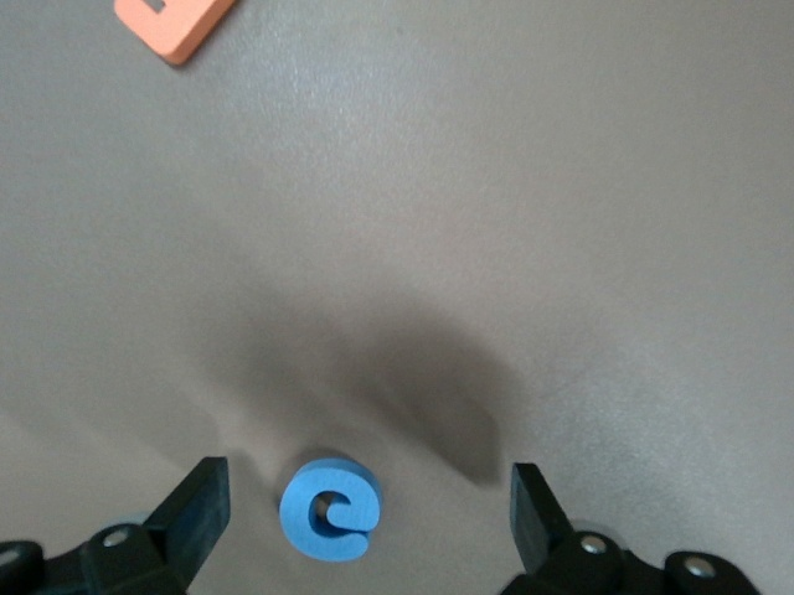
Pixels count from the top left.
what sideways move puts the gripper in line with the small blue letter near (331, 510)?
0.012 meters to the left
